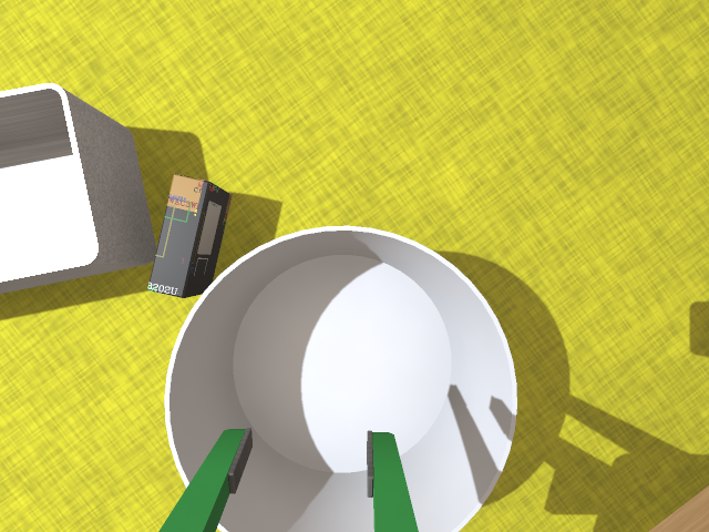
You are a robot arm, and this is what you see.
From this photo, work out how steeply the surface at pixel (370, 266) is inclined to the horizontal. About 0 deg.
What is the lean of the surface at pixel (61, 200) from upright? About 90 deg.
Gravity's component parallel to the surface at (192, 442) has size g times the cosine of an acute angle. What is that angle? About 7 deg.
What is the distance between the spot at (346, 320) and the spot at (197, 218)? About 0.09 meters.
